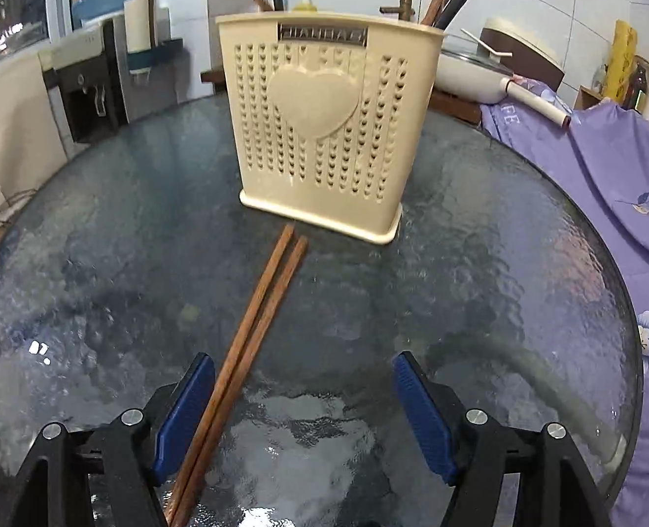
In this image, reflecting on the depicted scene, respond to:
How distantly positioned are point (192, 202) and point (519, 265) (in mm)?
299

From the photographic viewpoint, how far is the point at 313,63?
0.147 metres

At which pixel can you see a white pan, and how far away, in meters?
(466, 71), 0.560 meters

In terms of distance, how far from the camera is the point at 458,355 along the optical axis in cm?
16.9

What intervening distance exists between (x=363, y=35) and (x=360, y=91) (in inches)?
1.36

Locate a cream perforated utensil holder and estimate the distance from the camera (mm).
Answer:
(323, 120), 174 mm

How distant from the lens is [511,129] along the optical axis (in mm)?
591

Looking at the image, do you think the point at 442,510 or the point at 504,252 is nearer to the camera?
the point at 442,510

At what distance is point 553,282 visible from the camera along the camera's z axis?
0.221 meters

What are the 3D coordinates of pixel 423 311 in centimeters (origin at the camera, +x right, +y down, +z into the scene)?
(6.5, 3.1, 19.0)

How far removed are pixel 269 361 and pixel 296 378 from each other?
0.018m

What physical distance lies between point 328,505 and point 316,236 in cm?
18.1

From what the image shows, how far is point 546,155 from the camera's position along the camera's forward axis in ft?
1.766

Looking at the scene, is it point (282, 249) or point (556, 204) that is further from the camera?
point (556, 204)

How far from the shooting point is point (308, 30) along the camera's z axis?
133 millimetres

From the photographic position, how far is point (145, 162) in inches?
12.17

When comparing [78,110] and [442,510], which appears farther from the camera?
[78,110]

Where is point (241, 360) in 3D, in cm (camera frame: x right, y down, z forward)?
(-4.4, 5.1, 15.1)

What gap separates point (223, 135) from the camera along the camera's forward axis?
35.9 cm
